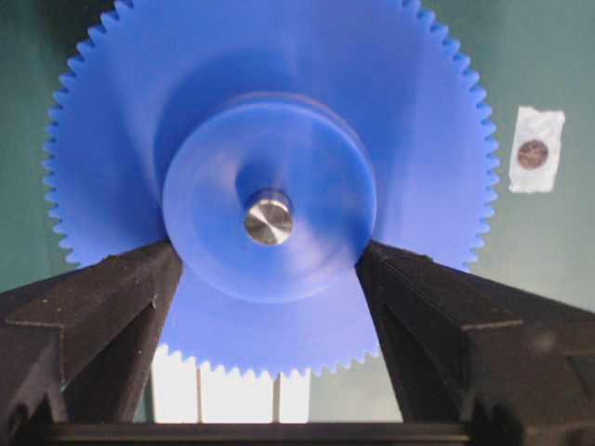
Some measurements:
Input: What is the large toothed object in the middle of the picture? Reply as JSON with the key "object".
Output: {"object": "gear"}
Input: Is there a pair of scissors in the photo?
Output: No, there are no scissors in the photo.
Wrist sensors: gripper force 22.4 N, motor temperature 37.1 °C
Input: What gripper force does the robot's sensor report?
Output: 22.4 N
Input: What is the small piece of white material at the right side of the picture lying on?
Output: It is lying on the dark green surface.
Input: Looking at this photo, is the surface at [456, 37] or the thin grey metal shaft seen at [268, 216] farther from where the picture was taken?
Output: surface at [456, 37]
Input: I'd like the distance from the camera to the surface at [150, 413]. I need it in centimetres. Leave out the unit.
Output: 24.6
